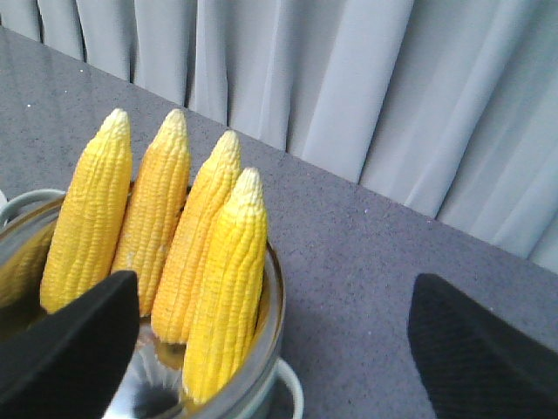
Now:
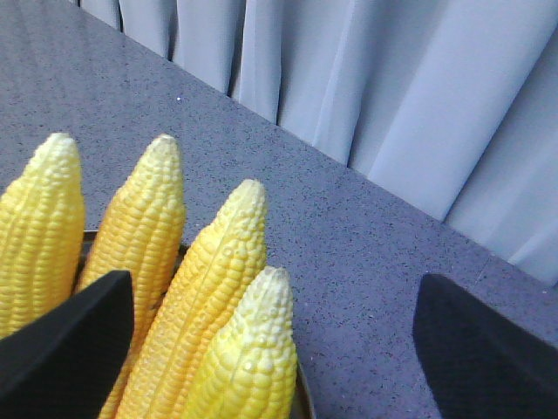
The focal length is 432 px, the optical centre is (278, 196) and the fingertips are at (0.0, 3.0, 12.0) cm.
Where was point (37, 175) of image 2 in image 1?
[109, 133]
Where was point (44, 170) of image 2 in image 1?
[112, 130]
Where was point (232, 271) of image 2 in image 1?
[225, 181]
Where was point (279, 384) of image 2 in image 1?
[259, 224]
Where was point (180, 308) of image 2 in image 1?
[197, 206]
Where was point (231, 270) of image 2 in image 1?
[224, 180]
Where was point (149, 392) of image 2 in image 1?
[183, 258]
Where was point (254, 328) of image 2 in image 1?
[243, 196]
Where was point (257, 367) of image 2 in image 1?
[247, 215]
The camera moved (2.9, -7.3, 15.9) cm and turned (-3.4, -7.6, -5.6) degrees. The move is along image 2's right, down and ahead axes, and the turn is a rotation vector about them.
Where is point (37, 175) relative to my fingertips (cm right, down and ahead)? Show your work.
Same point in image 1: (109, 133)
Lens distortion: small
With the camera's turn undone = (109, 133) rotated by (3.4, 7.6, 5.6) degrees = (178, 97)
Shift in x = 178 - 37 = 141 px
Pixels from centre = 178 - 278 = -100 px
Depth = (focal length · move right - pixels from centre · move ahead) / shift = (432 · 2.9 - (-100) · 15.9) / 141 = (1252.8 - (-1590)) / 141 = 2842.8 / 141 = 20.2 cm
Right of the camera = (x - centre x) · depth / focal length = (37 - 278) · 20.2 / 432 = -11.3 cm
Down from the camera = (y - centre y) · depth / focal length = (175 - 196) · 20.2 / 432 = -1.0 cm
From the fingertips = (right, down, depth) - fingertips = (-11.3, -1.0, 20.2) - (0.0, 3.0, 12.0) = (-11.3, -4.0, 8.2) cm
Would the fingertips close on that exact spot? no
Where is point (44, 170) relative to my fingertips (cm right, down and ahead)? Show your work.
Same point in image 1: (112, 130)
Lens distortion: small
With the camera's turn undone = (112, 130) rotated by (3.4, 7.6, 5.6) degrees = (181, 94)
Shift in x = 181 - 44 = 137 px
Pixels from centre = 181 - 278 = -97 px
Depth = (focal length · move right - pixels from centre · move ahead) / shift = (432 · 2.9 - (-97) · 15.9) / 137 = (1252.8 - (-1542.3)) / 137 = 2795.1 / 137 = 20.4 cm
Right of the camera = (x - centre x) · depth / focal length = (44 - 278) · 20.4 / 432 = -11.0 cm
Down from the camera = (y - centre y) · depth / focal length = (170 - 196) · 20.4 / 432 = -1.2 cm
From the fingertips = (right, down, depth) - fingertips = (-11.0, -1.2, 20.4) - (0.0, 3.0, 12.0) = (-11.0, -4.2, 8.4) cm
Would the fingertips close on that exact spot? no
